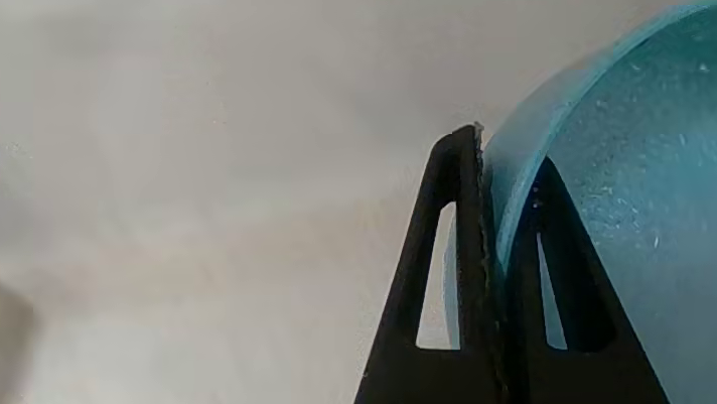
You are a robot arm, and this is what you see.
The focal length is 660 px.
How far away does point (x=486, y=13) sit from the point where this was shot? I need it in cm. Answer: 34.7
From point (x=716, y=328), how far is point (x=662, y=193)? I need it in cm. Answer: 3.9
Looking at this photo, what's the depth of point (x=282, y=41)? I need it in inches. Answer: 14.6
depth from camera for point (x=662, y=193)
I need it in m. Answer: 0.164
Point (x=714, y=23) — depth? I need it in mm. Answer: 143
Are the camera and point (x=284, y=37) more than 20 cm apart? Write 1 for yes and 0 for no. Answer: 1
